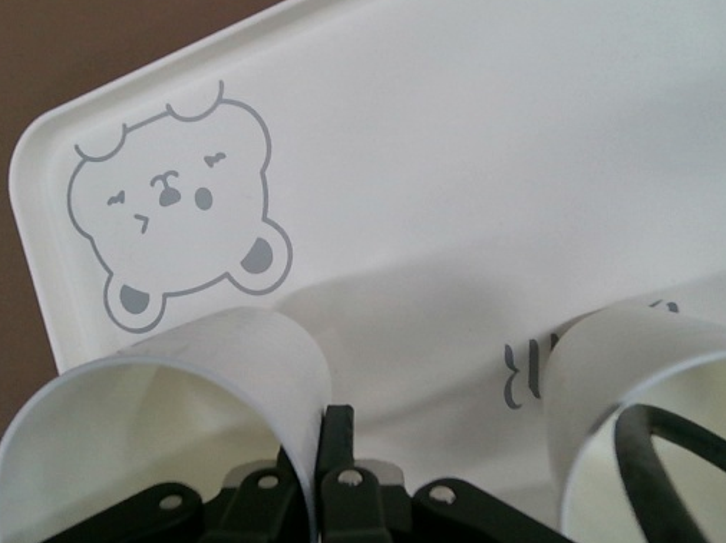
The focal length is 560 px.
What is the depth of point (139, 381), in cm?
17.0
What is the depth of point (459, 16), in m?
0.205
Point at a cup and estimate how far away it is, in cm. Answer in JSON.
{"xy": [227, 376], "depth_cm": 12.0}
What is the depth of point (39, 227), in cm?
25.1
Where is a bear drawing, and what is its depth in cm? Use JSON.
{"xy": [175, 217], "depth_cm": 23.9}
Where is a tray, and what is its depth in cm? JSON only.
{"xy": [541, 102], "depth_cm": 19.8}
